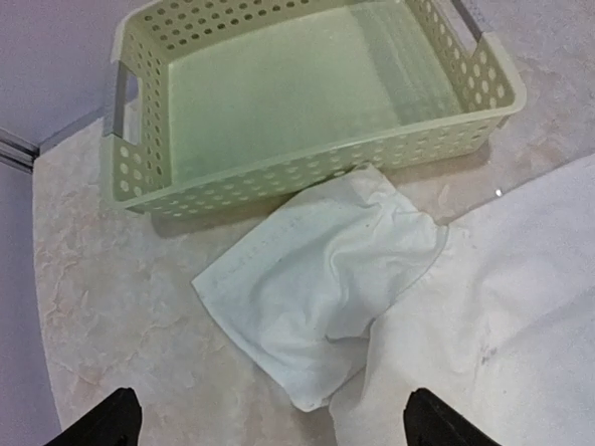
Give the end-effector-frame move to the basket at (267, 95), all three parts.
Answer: left by 0.4 cm / up by 7.9 cm / forward by 26.0 cm
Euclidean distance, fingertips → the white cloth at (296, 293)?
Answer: 15.7 cm
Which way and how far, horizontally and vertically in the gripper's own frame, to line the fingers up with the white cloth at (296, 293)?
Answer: right by 1.8 cm / down by 5.6 cm
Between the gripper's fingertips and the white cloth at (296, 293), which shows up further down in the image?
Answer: the gripper's fingertips
